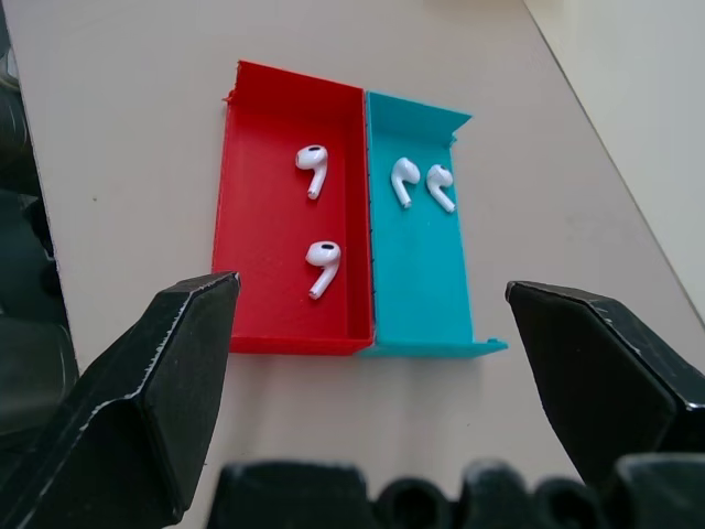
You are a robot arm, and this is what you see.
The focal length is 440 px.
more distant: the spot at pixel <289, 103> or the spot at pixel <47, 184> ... the spot at pixel <289, 103>
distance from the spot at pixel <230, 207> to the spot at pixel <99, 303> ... 78 millimetres
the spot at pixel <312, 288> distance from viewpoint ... 226 millimetres
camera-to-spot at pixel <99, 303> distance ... 195 millimetres
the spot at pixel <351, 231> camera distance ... 240 millimetres
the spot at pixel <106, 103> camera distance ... 232 millimetres
